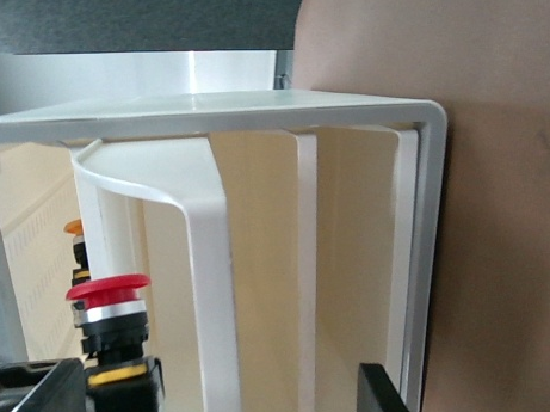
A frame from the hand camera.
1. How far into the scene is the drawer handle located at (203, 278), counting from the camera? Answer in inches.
I'd estimate 7.5in.
